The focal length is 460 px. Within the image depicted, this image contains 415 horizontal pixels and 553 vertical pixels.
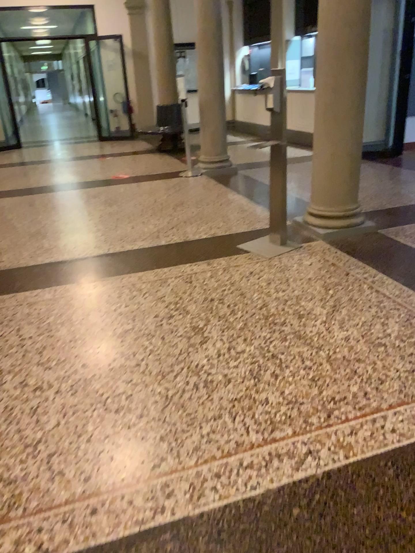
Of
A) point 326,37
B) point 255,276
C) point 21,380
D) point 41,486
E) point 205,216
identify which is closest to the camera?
point 41,486

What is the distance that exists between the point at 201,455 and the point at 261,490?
270 millimetres

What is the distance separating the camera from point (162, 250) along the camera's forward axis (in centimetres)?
388

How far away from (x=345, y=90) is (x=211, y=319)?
215cm

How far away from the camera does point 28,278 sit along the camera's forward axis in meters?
3.53

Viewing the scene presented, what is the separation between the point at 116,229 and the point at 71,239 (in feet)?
1.48

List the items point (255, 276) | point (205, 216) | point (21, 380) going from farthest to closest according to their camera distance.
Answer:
point (205, 216) > point (255, 276) > point (21, 380)

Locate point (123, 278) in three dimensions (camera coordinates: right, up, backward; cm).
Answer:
(-62, -6, -344)

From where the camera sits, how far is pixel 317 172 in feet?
12.7

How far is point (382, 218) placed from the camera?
4234 millimetres

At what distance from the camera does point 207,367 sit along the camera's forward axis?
2.29m

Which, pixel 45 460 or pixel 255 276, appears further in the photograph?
pixel 255 276

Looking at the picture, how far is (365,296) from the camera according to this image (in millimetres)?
2941

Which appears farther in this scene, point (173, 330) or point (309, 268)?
point (309, 268)

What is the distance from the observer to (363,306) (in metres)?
2.81

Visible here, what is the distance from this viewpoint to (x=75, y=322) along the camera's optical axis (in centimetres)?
284

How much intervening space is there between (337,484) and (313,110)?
2.98 metres

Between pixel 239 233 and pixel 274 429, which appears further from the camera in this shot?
pixel 239 233

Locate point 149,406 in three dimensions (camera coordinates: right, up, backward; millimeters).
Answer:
(-254, -602, -2039)

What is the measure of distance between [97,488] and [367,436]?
1.04 m

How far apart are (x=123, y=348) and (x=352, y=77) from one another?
2.67m

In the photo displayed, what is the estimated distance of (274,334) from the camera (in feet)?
8.41

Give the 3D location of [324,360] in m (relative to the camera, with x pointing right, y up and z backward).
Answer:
(0.59, -0.45, -2.30)
